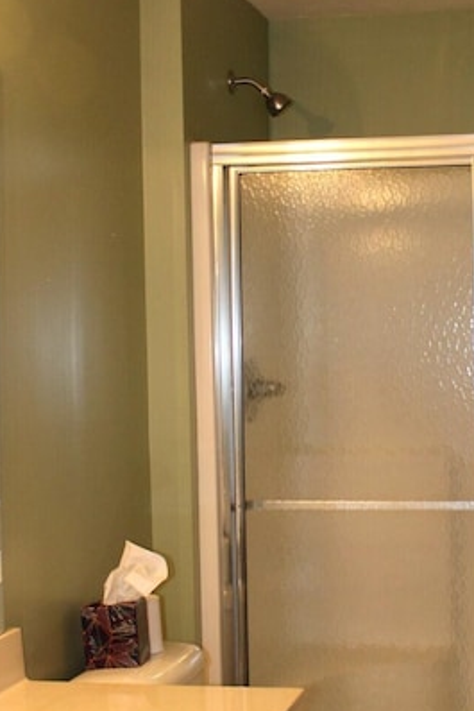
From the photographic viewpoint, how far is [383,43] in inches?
159

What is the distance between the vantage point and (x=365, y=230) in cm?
346

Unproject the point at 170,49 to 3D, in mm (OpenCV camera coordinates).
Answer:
(-152, -715, 3279)

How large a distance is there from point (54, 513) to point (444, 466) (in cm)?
111

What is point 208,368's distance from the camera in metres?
3.42

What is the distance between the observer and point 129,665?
9.13 ft

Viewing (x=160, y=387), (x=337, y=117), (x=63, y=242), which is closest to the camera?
(x=63, y=242)

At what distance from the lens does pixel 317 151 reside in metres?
3.46

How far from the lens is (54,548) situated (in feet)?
8.98

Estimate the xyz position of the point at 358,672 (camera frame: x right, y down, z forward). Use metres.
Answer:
(0.31, 0.81, 3.48)

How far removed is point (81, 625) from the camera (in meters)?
2.83

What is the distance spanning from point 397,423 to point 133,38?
3.69 feet

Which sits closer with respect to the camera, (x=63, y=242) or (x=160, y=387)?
(x=63, y=242)

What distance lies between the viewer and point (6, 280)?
255 cm

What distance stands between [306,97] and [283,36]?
0.19 metres

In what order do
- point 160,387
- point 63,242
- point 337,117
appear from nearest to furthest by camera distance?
point 63,242
point 160,387
point 337,117

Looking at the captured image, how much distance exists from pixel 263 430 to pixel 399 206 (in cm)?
66

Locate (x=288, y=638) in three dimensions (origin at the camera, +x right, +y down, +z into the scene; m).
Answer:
(0.13, 0.72, 3.50)

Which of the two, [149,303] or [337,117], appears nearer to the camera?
[149,303]

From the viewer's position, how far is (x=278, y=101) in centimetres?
371

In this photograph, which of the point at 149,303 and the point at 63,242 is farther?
the point at 149,303

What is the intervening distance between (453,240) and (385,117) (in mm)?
766

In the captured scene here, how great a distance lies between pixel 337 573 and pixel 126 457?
0.67m
